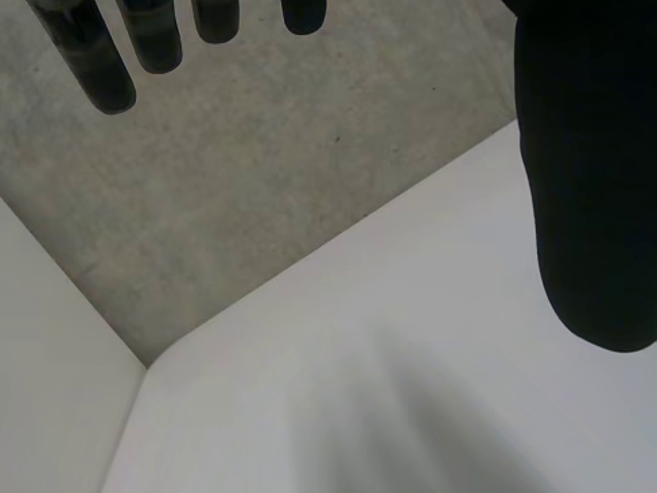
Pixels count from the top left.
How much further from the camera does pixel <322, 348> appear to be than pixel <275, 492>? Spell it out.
one hundred nineteen millimetres
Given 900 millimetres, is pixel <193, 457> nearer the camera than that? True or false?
true
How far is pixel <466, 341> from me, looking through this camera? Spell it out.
three hundred thirty-eight millimetres
